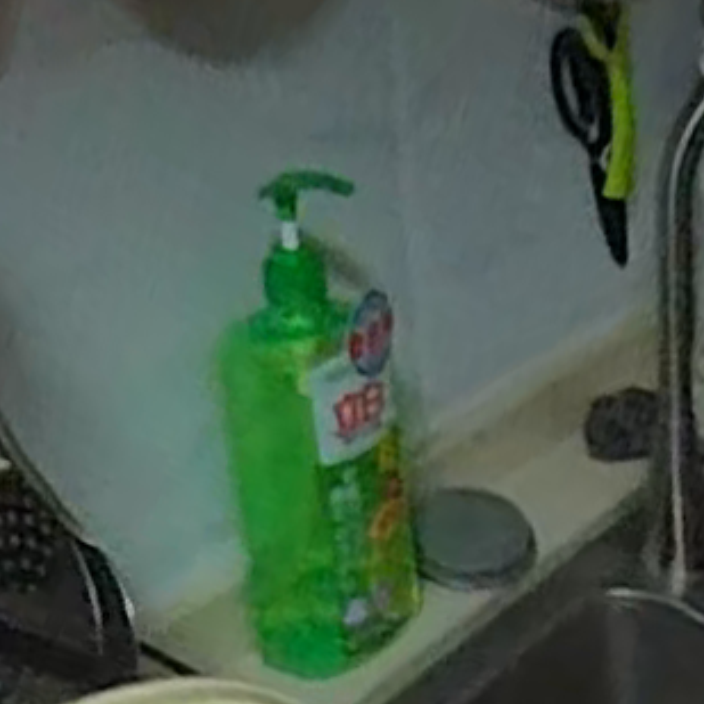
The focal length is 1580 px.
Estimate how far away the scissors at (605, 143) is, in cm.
117.3
